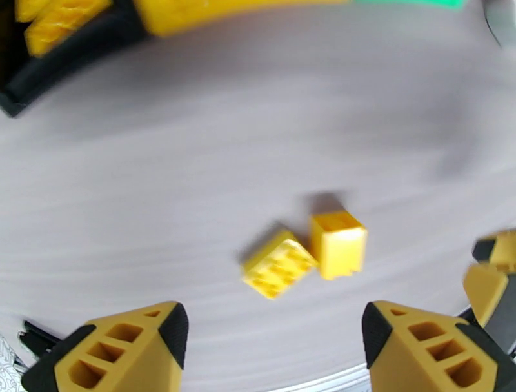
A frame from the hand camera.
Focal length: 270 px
Q: For a person standing where the camera is and facing the same way, which hand, left or right, is farther from the upright brick seen at column 337, row 244?
A: Left
Q: Which direction, right or left, do you sweep the upright brick seen at column 337, row 244 to get it farther from the gripper, as the camera sees it?
A: Right
Q: Where would the black bin seen at column 64, row 57 land, bottom or top, once the image is given a quarter-turn counterclockwise?
A: Bottom
